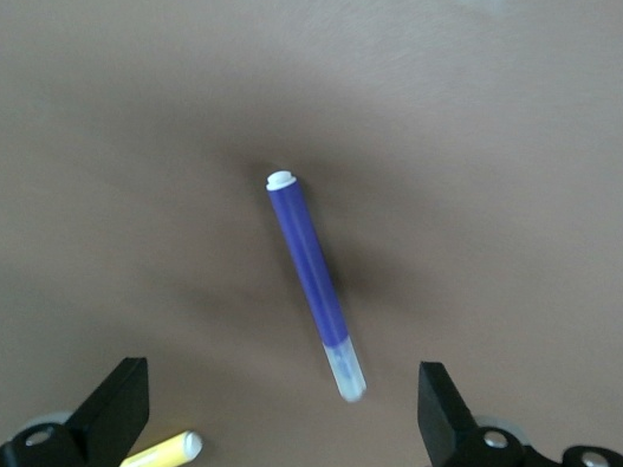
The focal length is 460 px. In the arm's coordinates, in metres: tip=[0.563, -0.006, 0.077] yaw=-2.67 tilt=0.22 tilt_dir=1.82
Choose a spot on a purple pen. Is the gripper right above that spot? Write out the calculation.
Purple pen: pixel (312, 278)
Going straight down, the gripper lands at: (300, 276)
Error right in the image ≈ 0.006 m
Error up in the image ≈ -0.001 m
Image right, in the arm's axes = (cos(yaw), sin(yaw)) = (cos(-2.67), sin(-2.67)) = (-0.891, -0.454)
Image up, in the arm's axes = (-sin(yaw), cos(yaw)) = (0.454, -0.891)
Move = error right * image right + error up * image up = 0.006 * (-0.891, -0.454) + (-0.001) * (0.454, -0.891) = (-0.006, -0.002) m
Target = tip + move = (0.563, -0.006) + (-0.006, -0.002) = (0.557, -0.008) m
Length of the move = sqrt((-0.006)^2 + (-0.002)^2) = 0.006 m
Lined up (within 0.02 m)? 0.006 < 0.02, so yes
